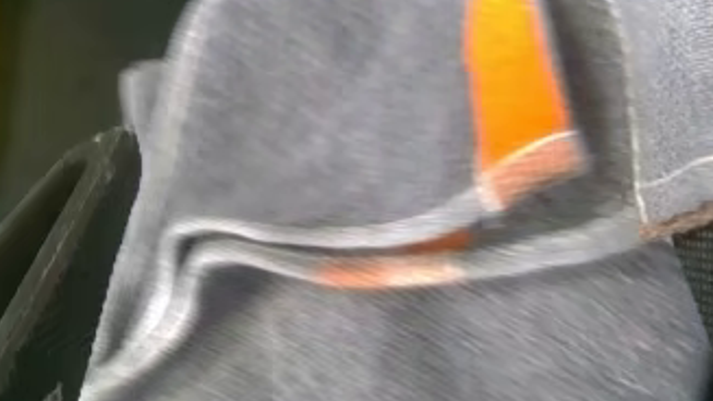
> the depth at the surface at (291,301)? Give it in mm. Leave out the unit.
183
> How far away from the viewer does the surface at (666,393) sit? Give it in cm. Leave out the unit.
15.0
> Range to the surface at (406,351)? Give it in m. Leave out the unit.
0.170
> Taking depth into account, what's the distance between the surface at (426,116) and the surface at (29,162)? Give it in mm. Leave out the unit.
175
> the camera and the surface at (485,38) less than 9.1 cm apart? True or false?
false
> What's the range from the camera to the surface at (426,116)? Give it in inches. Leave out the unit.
6.6
